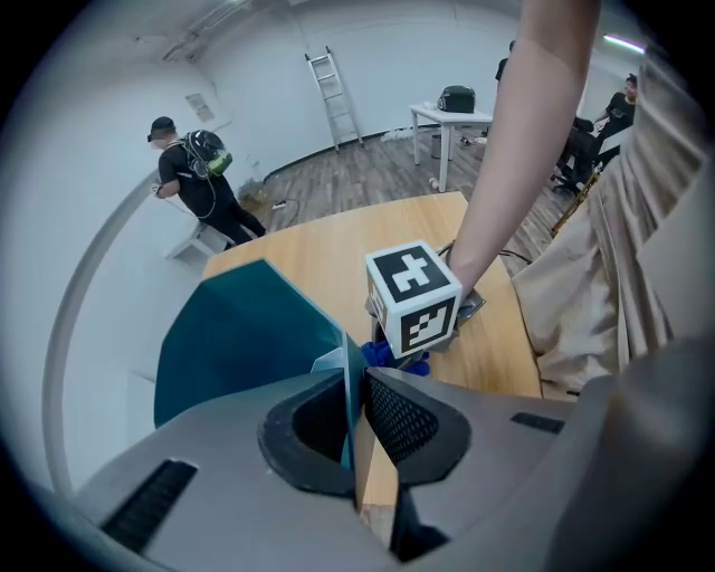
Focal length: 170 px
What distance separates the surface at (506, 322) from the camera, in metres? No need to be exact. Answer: That's 0.31 metres.
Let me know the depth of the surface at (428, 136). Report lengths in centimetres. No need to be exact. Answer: The depth is 247 centimetres.
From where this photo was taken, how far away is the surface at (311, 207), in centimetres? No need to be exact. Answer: Estimated at 210 centimetres.
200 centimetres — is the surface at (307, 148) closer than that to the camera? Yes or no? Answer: No
